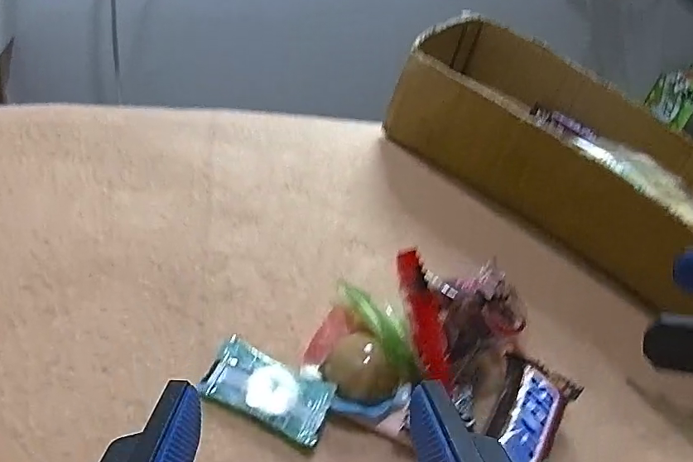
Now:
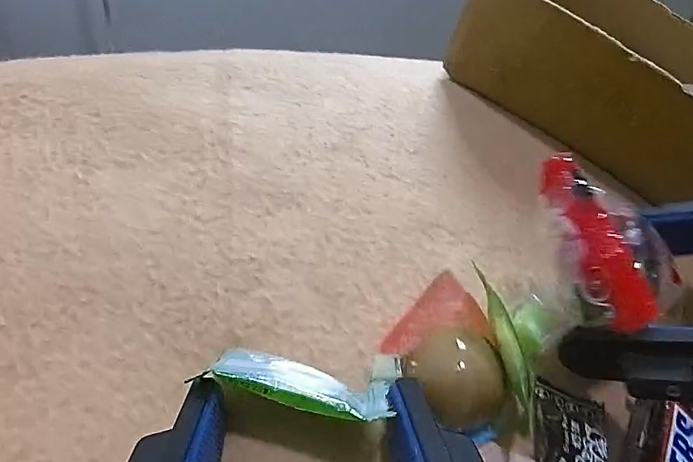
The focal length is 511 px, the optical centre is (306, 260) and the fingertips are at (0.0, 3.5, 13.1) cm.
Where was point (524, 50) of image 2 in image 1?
[442, 116]
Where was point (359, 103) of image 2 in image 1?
[310, 155]
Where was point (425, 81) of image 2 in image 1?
[365, 139]
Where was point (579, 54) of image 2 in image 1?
[484, 119]
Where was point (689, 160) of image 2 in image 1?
[578, 202]
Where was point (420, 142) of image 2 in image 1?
[352, 185]
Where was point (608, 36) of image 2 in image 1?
[509, 105]
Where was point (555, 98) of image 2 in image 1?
[468, 154]
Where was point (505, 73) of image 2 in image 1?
[429, 134]
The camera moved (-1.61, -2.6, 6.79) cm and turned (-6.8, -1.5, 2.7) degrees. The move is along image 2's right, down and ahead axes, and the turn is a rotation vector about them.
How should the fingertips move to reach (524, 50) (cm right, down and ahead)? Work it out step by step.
Same point in image 1: (442, 116)
Lens distortion: too large to triangulate
Depth by eye ≈ 19.5 cm
Right of the camera ≈ 9.6 cm
Down from the camera ≈ -9.2 cm
Offset = (right, down, depth) - fingertips = (9.6, -9.2, 19.5) - (0.0, 3.5, 13.1) = (9.6, -12.7, 6.4) cm
Between the fingers? no
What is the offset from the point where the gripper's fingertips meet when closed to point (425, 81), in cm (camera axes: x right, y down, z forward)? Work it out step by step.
Same point in image 1: (365, 139)
Lens distortion: too large to triangulate
Depth by eye ≈ 22.5 cm
Right of the camera ≈ 5.6 cm
Down from the camera ≈ -8.4 cm
Offset = (right, down, depth) - fingertips = (5.6, -8.4, 22.5) - (0.0, 3.5, 13.1) = (5.6, -11.9, 9.4) cm
Between the fingers? no
